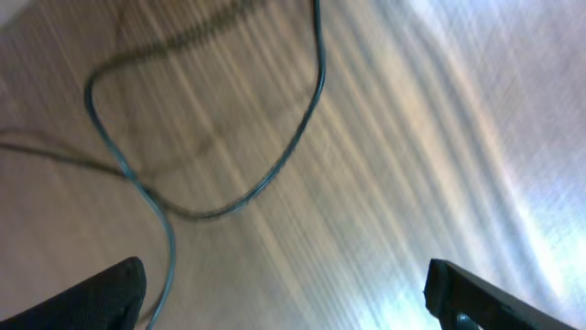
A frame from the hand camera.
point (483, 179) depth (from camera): 0.162 m
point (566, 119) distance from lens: 0.149 m
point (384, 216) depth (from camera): 0.176 m
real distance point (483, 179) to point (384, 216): 0.057 m
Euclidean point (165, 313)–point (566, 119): 0.278 m
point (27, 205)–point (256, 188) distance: 0.186 m
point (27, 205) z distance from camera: 0.227 m
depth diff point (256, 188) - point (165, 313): -0.033 m
